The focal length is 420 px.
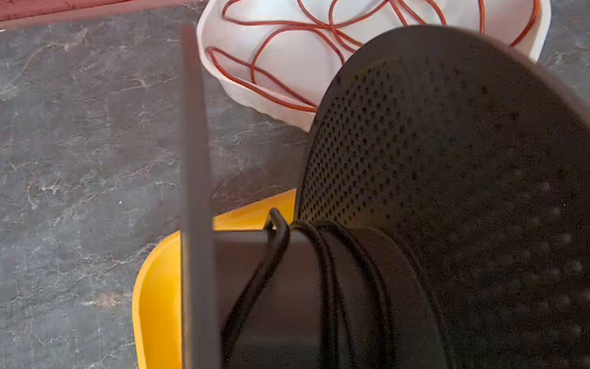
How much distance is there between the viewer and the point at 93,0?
46.4 cm

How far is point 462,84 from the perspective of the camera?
10.9 cm

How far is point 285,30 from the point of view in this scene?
41.4cm

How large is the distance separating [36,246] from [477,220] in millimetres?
395

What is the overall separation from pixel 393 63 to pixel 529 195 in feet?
0.195

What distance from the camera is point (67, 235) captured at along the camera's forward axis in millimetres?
371

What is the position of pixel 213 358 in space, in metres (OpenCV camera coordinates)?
(-0.013, 0.026, 0.066)

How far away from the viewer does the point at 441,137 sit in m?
0.117

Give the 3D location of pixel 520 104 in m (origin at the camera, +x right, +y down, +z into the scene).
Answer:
(0.042, -0.015, 0.094)

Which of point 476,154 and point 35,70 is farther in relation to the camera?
point 35,70

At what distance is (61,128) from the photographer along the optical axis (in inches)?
16.04

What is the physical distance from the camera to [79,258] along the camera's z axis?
0.364m

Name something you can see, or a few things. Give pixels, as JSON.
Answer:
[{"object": "thin black cable", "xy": [332, 289]}, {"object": "black spool", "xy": [335, 365]}]

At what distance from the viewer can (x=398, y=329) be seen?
0.376 ft

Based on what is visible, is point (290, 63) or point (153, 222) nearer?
point (153, 222)

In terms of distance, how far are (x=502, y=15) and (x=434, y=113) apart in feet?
0.939

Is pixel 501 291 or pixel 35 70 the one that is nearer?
pixel 501 291
